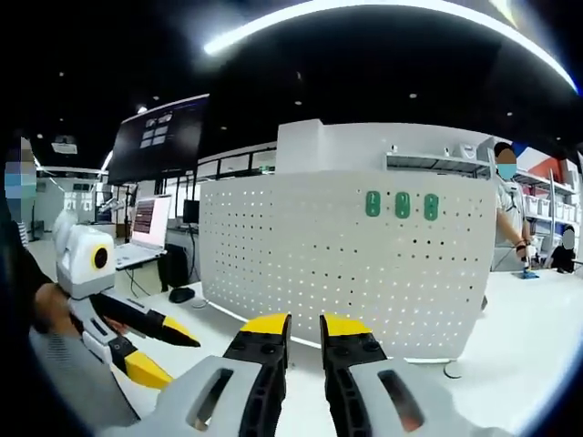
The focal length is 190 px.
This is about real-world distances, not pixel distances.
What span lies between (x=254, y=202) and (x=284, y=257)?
139 millimetres

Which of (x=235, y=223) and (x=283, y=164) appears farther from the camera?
(x=283, y=164)

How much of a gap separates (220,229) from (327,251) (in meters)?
0.29

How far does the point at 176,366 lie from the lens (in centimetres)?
22.7

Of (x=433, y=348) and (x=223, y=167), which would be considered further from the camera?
(x=223, y=167)

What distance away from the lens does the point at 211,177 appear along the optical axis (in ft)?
15.57

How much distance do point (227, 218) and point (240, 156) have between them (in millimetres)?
4339

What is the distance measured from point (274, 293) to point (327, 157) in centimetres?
276.7

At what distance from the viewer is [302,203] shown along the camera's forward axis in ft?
1.21

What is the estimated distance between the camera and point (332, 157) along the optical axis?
2822mm

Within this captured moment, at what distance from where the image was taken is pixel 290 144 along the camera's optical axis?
9.623 ft

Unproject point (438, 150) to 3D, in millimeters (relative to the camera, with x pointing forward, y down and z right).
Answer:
(2146, -1061, 2001)

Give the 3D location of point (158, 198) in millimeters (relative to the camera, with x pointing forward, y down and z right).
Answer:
(697, -111, -646)

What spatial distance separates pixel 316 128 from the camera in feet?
9.09

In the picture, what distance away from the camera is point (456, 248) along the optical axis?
0.814ft

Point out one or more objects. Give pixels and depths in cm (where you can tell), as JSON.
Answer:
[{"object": "laptop", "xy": [137, 232], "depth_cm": 69.5}, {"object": "white pegboard mounting plate", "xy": [346, 264], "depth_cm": 33.5}, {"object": "person", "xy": [507, 214]}]

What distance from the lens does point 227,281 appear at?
1.545 ft

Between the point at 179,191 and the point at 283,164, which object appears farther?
the point at 179,191
